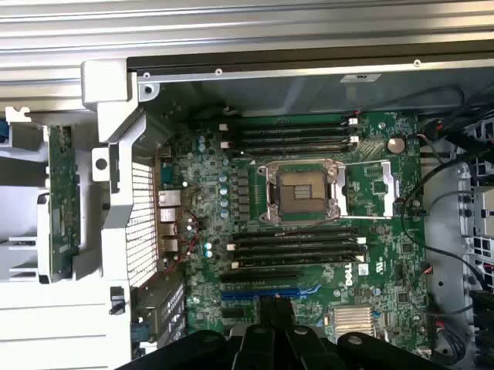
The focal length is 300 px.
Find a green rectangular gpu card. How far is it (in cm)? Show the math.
Pixel: (63, 200)
Edge pixels: (63, 126), (65, 277)
Apparent size = √((65 - 63)² + (277 - 126)²) = 151 px
Physical size ≈ 16.4 cm
Distance from the camera = focal length · physical size / apparent size = 300 · 16.4 / 151 = 32.6 cm
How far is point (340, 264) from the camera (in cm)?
35.5
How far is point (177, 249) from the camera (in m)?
0.342
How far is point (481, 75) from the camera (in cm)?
22.7
